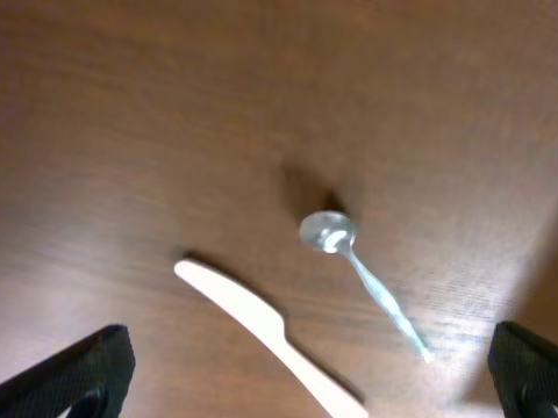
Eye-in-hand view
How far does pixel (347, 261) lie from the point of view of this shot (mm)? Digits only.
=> 219
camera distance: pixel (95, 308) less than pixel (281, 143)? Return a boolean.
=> false
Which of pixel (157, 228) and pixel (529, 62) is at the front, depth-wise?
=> pixel (529, 62)
